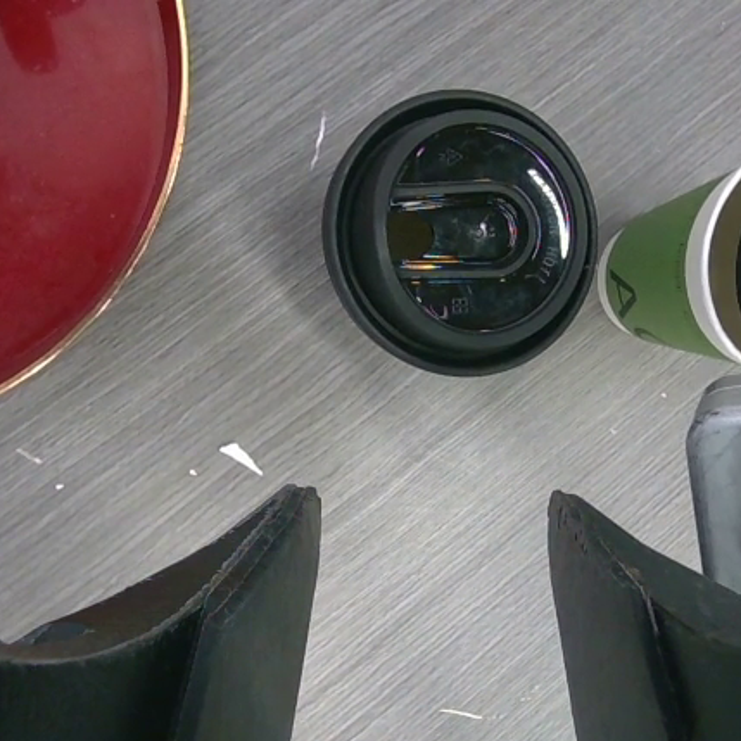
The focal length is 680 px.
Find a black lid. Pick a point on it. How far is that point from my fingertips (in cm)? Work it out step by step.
Where the fingertips would meet: at (431, 501), depth: about 14.9 cm
Black lid: at (458, 216), depth: about 20.3 cm
Forward = object depth - fingertip depth = 20.3 - 14.9 = 5.4 cm
Right of the fingertips: about 0.7 cm
Down from the fingertips: about -7.8 cm
Straight-line distance = sqrt(forward^2 + right^2 + down^2) = sqrt(5.4^2 + 0.7^2 + (-7.8)^2) = 9.5 cm
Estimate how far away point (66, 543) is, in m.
0.30
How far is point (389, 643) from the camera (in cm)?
34.3
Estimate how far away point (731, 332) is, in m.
0.24
